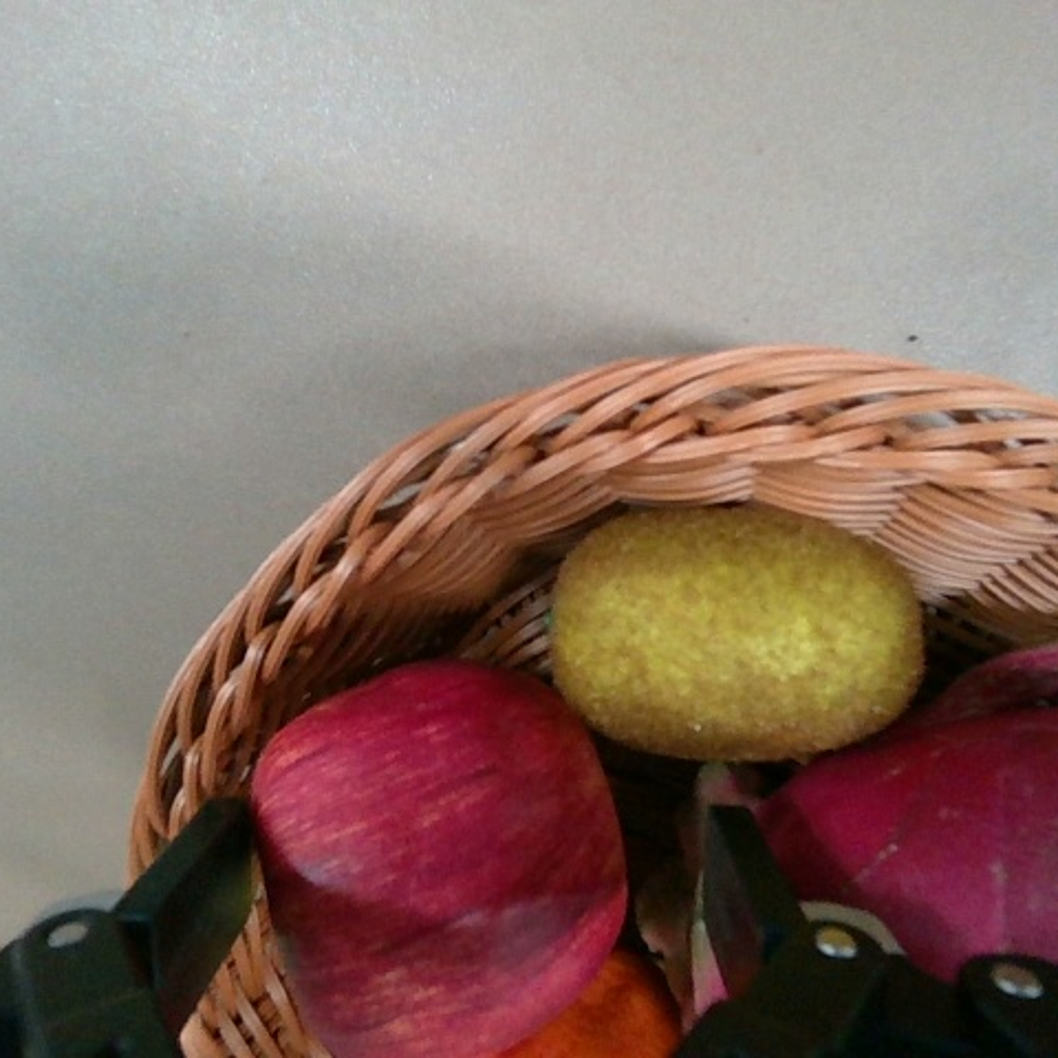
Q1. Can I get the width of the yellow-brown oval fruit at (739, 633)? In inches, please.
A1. 1.7 in

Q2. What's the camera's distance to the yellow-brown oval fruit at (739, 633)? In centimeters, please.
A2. 13.9 cm

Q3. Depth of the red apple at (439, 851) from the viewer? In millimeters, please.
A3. 135 mm

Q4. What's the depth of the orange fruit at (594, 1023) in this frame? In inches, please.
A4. 6.7 in

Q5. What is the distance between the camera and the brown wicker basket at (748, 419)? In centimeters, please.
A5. 13.6 cm

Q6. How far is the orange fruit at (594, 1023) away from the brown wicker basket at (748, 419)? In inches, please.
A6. 4.9 in

